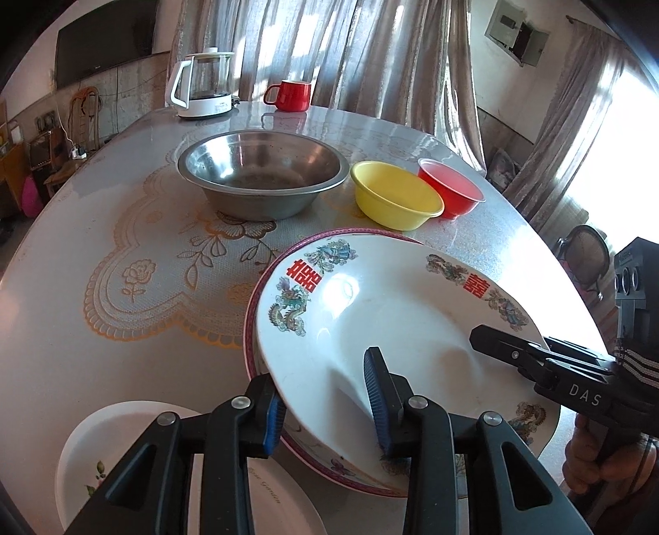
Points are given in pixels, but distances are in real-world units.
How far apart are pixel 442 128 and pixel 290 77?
1.11 m

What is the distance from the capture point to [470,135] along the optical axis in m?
1.50

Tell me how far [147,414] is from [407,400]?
0.12 m

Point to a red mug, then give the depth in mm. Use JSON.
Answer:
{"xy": [288, 95], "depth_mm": 505}

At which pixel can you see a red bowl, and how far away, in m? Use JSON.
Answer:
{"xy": [449, 189], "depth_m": 0.284}

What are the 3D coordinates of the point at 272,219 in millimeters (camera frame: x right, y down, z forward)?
(-53, -64, 232)

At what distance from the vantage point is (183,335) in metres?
0.15

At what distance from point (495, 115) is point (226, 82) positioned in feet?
7.96

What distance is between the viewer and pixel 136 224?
0.20 m

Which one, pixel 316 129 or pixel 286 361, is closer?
pixel 286 361

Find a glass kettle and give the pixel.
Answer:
(206,87)

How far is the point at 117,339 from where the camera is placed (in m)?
0.13

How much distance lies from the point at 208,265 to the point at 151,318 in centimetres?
6.5

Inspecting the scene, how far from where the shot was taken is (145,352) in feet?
0.44

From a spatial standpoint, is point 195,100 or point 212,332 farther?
point 195,100

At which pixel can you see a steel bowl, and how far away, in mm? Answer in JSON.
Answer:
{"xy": [264, 173], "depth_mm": 268}

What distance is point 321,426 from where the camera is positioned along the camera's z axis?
8.6 centimetres

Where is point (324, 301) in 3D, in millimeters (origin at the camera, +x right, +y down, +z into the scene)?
(-2, 9, 157)

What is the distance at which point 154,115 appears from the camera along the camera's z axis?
0.44 meters

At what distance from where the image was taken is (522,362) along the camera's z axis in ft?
0.39

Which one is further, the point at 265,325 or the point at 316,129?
the point at 316,129

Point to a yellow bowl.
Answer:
(396, 198)

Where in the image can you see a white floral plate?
[100, 439]
